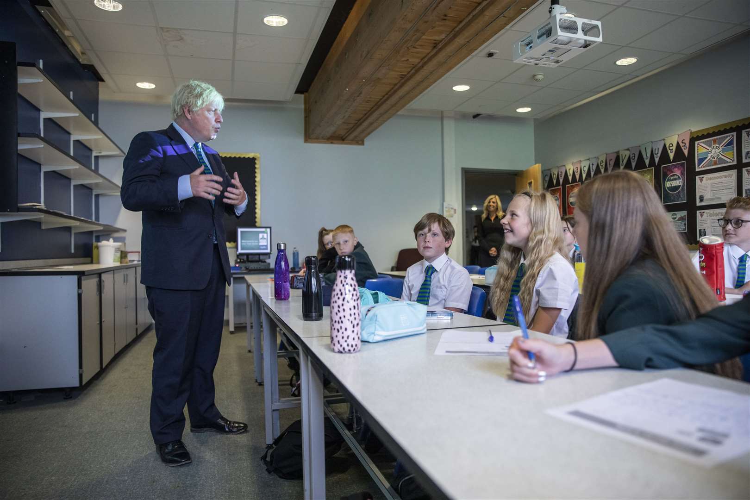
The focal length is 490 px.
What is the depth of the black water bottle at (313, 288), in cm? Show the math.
Edge pixels: (312, 255), (312, 321)
True size: about 21.1 cm
Size in pixels = 321 - 255 = 66 px
Depth = focal length * true size / size in pixels = 490 * 21.1 / 66 = 156.7 cm
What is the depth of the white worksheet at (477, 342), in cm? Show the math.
Edge pixels: (437, 343), (511, 343)
True size: about 17.2 cm
Size in pixels = 511 - 437 = 74 px
Depth = focal length * true size / size in pixels = 490 * 17.2 / 74 = 113.9 cm
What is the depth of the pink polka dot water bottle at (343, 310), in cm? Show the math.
Edge pixels: (344, 255), (345, 354)
True size: about 22.0 cm
Size in pixels = sqrt((345 - 344)^2 + (354 - 255)^2) = 99 px
Depth = focal length * true size / size in pixels = 490 * 22.0 / 99 = 108.9 cm
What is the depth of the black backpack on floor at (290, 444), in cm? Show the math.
Edge pixels: (266, 471), (333, 424)
True size: about 32.3 cm
Size in pixels = sqrt((333 - 266)^2 + (471 - 424)^2) = 82 px
Depth = focal length * true size / size in pixels = 490 * 32.3 / 82 = 193.0 cm
